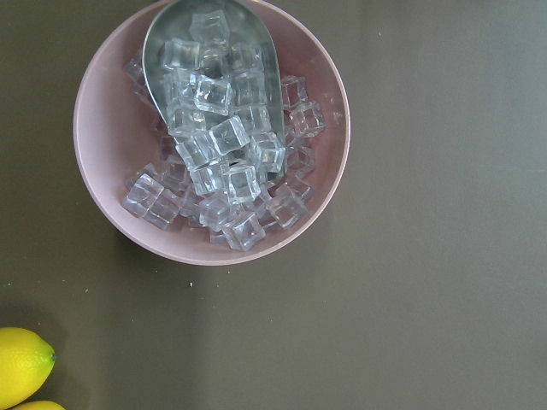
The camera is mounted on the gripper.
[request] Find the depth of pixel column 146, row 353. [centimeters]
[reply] ~37.7 cm
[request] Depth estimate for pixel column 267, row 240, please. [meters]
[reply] ~0.306 m
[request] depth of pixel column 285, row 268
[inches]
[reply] ~15.1 in
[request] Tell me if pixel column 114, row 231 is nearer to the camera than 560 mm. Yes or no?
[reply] yes
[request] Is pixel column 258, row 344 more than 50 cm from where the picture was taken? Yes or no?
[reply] no
